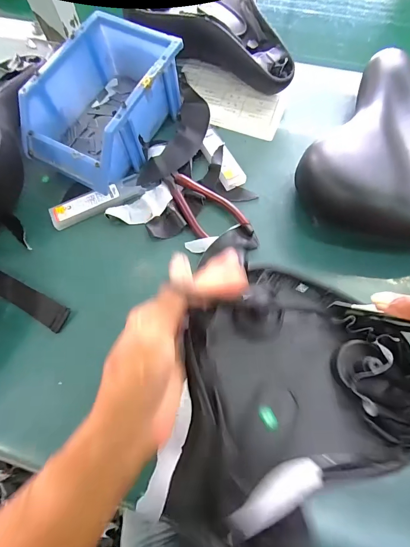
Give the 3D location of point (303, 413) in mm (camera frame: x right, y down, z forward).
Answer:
(76, 108, 249)

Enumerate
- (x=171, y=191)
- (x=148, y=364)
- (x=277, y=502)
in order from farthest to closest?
(x=171, y=191) → (x=277, y=502) → (x=148, y=364)

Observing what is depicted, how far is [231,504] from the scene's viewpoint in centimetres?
22.7

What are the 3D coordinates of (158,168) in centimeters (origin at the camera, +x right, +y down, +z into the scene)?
(-5.3, -12.1, 37.1)

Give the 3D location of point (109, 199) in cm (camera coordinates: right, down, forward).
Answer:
(-10.7, -8.3, 36.2)

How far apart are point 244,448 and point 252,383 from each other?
0.153ft

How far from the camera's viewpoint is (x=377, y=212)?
28.9 centimetres

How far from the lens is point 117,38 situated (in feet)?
1.276

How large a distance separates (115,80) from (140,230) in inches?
8.94

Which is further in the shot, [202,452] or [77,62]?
[77,62]

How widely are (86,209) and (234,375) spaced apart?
0.790 feet

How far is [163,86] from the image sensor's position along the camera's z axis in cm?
36.5

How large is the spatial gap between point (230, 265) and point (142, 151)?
0.704ft

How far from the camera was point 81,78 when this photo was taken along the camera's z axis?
39.1cm

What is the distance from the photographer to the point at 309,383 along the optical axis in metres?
0.257

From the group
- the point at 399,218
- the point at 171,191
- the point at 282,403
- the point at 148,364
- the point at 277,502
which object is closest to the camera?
the point at 148,364

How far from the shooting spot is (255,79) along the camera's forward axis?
1.287 feet

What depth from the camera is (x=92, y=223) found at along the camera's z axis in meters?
0.361

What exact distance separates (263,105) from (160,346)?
13.87 inches

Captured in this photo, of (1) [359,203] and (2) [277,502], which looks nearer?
(2) [277,502]

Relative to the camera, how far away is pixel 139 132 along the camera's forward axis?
14.32 inches

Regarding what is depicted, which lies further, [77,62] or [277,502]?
[77,62]

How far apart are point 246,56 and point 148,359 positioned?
14.61 inches
